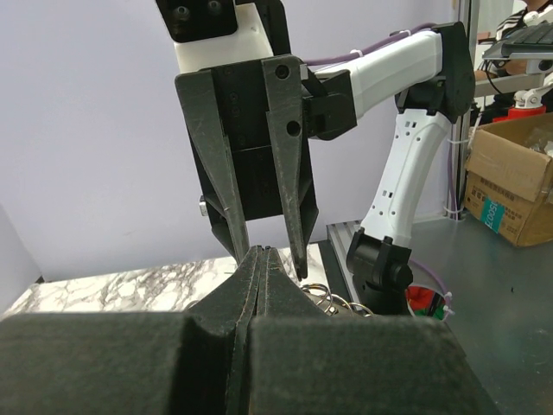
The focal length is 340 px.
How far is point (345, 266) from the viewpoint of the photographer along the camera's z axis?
27.65 inches

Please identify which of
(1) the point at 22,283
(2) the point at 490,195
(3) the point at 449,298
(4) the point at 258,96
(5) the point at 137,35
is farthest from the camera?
(1) the point at 22,283

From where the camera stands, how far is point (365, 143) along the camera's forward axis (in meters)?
0.755

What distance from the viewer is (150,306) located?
67.8 centimetres

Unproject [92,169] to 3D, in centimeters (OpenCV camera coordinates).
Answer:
(-41.5, -9.5, 75.0)

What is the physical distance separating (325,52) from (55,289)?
800 millimetres

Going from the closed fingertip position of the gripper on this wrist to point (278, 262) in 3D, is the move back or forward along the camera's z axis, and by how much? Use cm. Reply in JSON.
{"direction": "back", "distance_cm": 2.7}

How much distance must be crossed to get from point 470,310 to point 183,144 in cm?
63.0

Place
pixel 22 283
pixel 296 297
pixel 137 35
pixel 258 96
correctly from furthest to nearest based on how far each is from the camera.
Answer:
1. pixel 22 283
2. pixel 137 35
3. pixel 258 96
4. pixel 296 297

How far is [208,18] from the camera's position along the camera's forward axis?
18.7 centimetres

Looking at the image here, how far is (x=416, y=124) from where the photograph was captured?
472 millimetres

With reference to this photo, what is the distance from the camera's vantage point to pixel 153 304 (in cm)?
68.2

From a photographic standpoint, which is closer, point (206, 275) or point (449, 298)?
point (449, 298)

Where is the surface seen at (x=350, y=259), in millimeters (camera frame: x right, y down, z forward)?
(110, 74, 522)

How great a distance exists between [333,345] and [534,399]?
529 mm

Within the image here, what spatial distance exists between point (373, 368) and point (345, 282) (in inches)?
25.69

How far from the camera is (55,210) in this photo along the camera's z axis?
31.12 inches

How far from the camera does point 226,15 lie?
0.189 m

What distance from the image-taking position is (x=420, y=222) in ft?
2.628

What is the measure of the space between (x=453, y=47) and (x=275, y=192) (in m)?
0.341

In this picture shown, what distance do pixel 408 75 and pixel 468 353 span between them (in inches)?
15.24

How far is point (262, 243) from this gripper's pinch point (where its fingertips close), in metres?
0.702

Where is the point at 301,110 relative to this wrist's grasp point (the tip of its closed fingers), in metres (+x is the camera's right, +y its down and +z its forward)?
(0.020, -0.077, 0.044)

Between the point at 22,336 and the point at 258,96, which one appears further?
the point at 258,96

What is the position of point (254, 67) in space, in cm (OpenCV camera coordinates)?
(-1.4, -8.3, 19.4)

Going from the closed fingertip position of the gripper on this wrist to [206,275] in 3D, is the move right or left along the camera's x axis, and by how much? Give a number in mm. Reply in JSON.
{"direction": "left", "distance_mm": 152}

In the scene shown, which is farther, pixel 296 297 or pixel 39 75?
pixel 39 75
